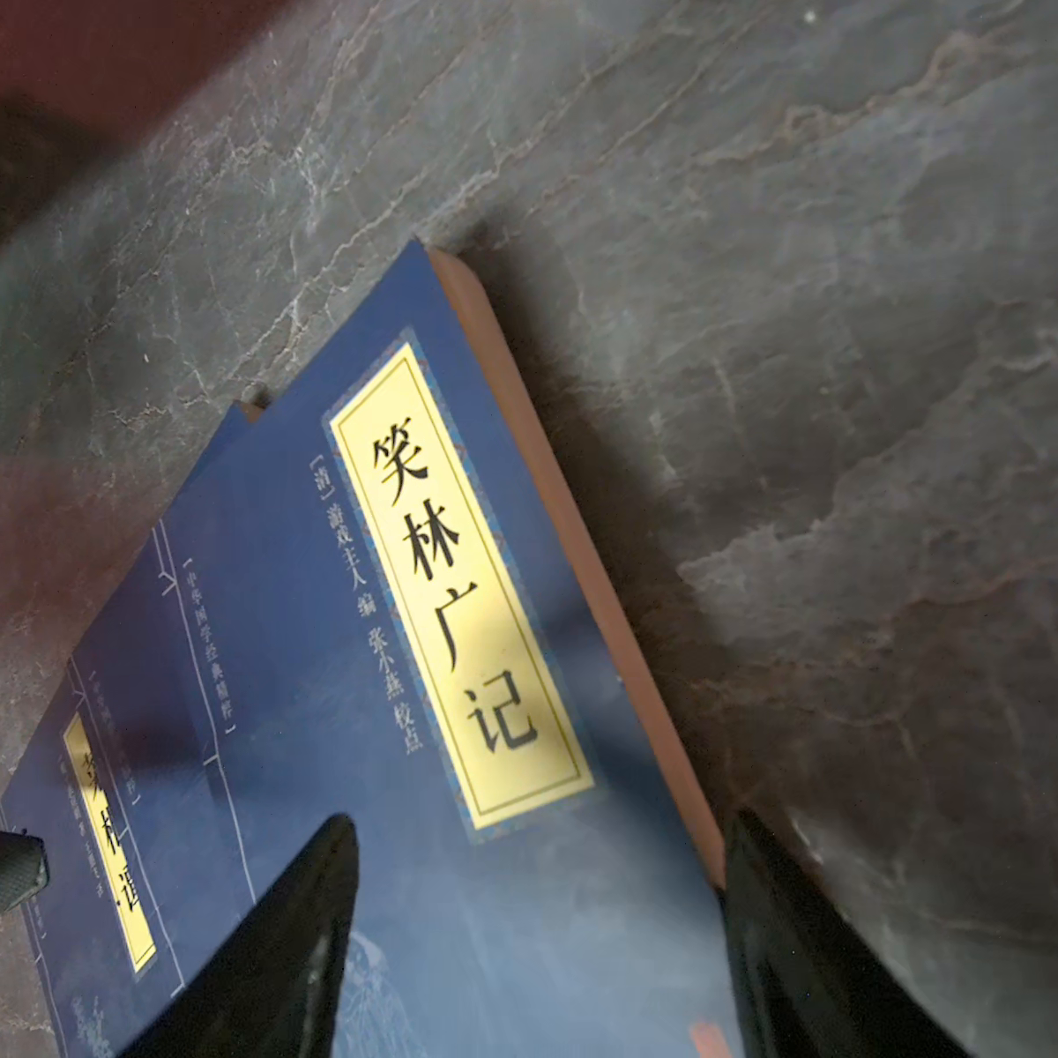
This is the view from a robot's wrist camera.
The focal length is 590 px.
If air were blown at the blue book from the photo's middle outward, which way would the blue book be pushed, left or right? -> left
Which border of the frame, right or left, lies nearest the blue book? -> left
